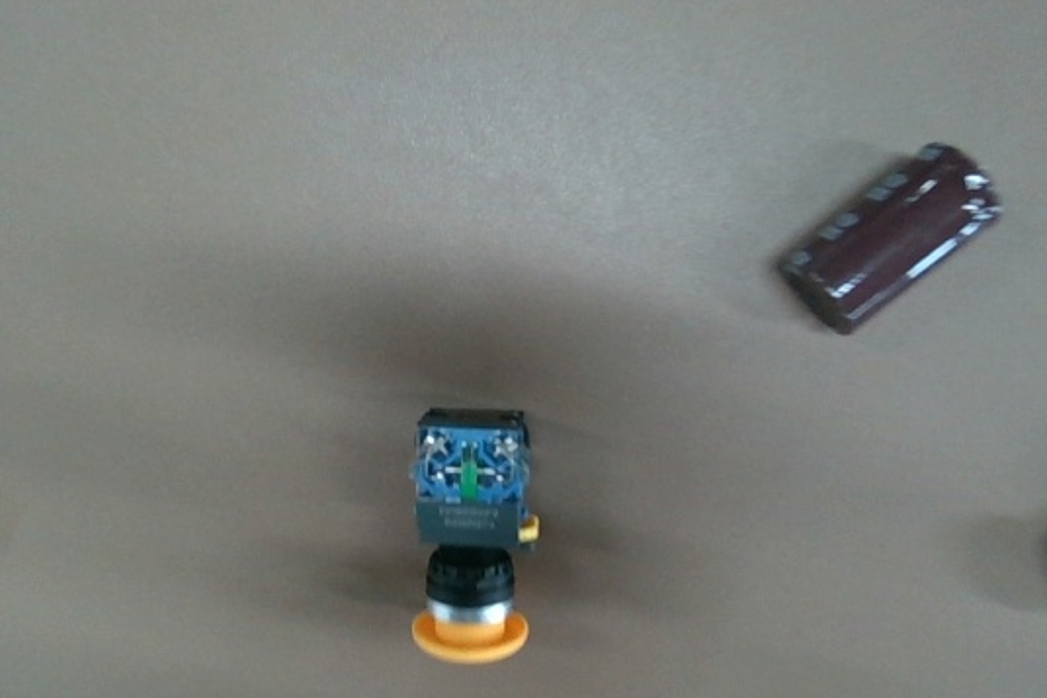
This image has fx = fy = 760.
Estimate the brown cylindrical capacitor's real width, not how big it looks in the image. 29 millimetres
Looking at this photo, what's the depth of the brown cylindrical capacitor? 210 millimetres
